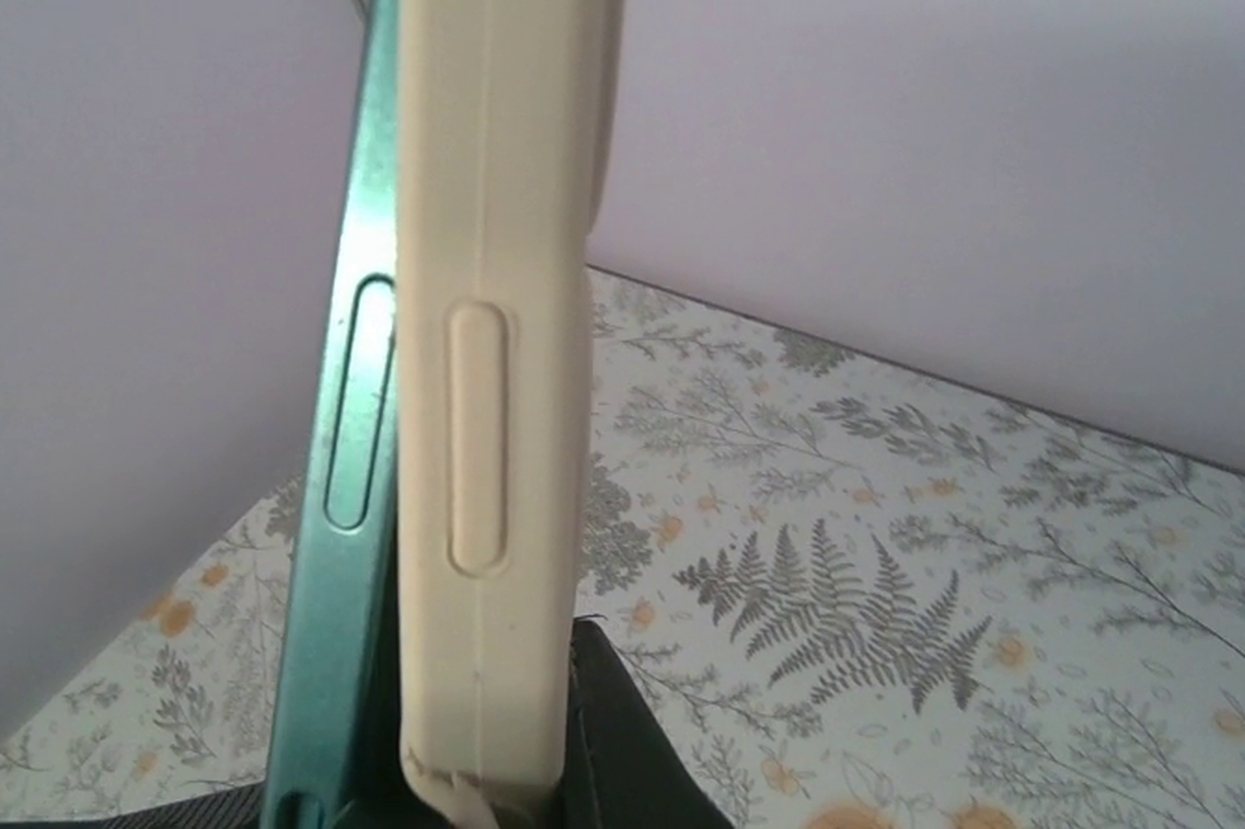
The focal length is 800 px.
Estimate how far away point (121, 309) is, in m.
0.572
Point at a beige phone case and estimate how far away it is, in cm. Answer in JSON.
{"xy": [511, 0], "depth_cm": 4.6}
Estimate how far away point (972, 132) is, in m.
0.358
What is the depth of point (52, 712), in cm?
56.2
